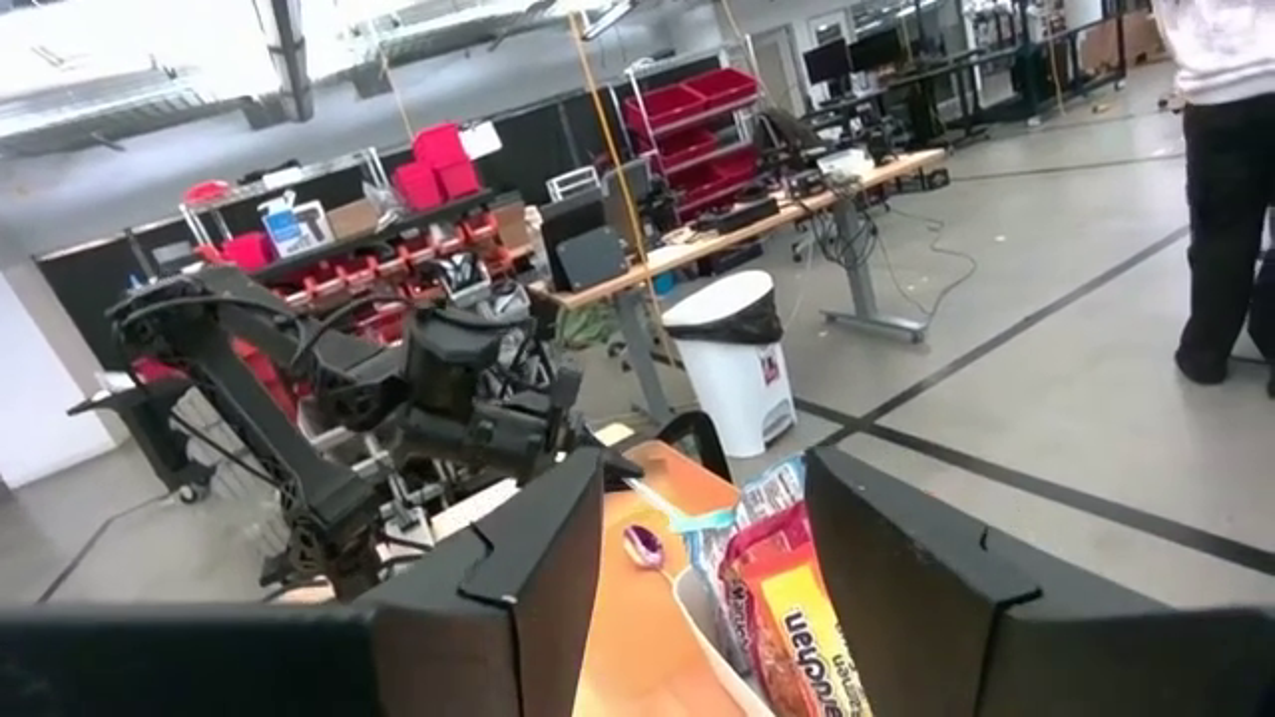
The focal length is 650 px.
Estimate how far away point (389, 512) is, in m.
0.845
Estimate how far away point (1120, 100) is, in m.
5.567
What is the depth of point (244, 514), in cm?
266.1
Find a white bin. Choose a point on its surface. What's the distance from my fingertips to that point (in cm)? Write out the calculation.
Where the fingertips would meet: at (702, 472), depth ≈ 10.9 cm
White bin: at (738, 371), depth ≈ 238.2 cm
Ahead = object depth - fingertip depth = 238.2 - 10.9 = 227.3 cm
Right of the fingertips ≈ 35.1 cm
Down from the fingertips ≈ 1.4 cm
Distance = √(ahead² + right² + down²) = √(227.3² + 35.1² + 1.4²) = 230.0 cm
